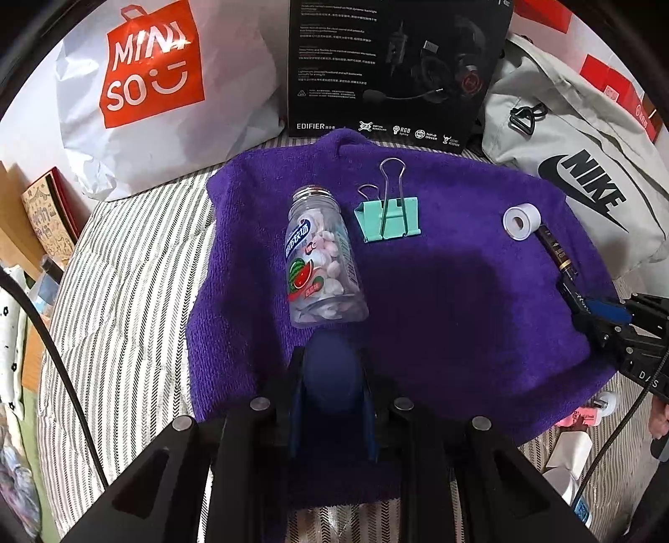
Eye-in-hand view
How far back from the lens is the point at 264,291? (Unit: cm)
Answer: Depth: 13.8 cm.
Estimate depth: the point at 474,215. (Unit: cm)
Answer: Depth: 19.1 cm.
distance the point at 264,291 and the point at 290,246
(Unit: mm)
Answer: Around 29 mm, point to point.
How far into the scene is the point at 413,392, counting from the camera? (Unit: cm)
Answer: Close to 12.2 cm.
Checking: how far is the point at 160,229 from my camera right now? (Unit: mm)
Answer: 172 mm or so.
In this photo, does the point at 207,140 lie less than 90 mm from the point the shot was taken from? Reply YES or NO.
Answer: NO
